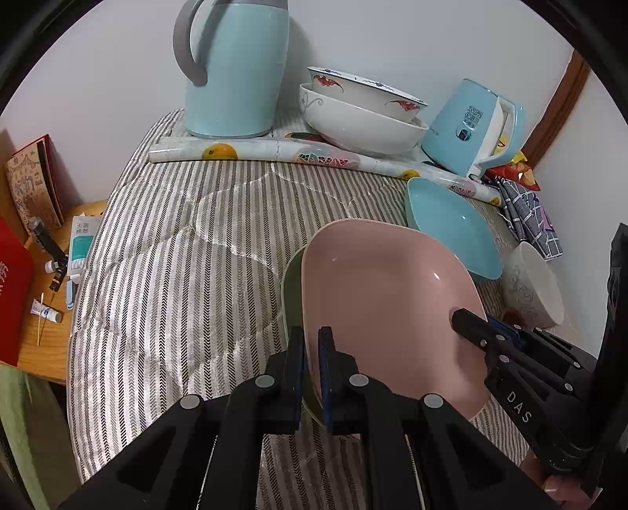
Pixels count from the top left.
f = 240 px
- Quick one: the point at [253, 219] or the point at [277, 142], which is farther out from the camera?
= point at [277, 142]
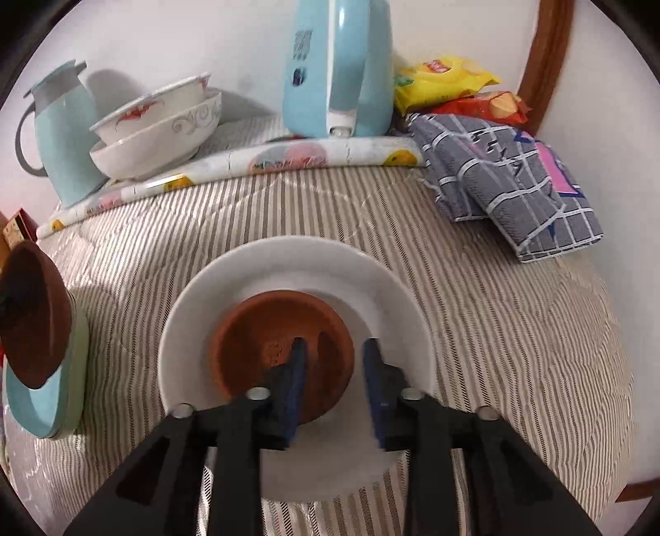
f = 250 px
- Quick one: the point at [529, 414] or the point at [432, 146], which is farther out from the camera?
= point at [432, 146]
